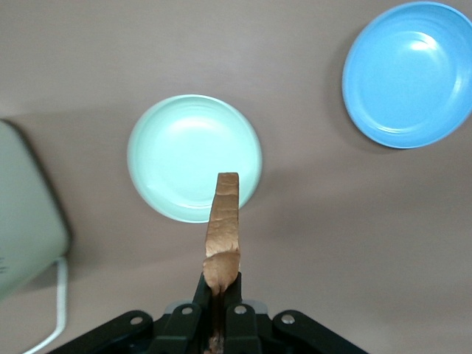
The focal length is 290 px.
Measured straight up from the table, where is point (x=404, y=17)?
16 mm
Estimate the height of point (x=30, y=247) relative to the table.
98 mm
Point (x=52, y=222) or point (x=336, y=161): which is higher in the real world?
point (x=52, y=222)
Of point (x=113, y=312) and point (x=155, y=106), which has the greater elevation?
point (x=155, y=106)
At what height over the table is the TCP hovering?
309 mm
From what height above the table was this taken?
453 mm
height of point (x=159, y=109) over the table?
19 mm
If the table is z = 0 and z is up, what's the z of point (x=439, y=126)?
23 mm
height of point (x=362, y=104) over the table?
17 mm
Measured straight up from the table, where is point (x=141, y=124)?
21 mm
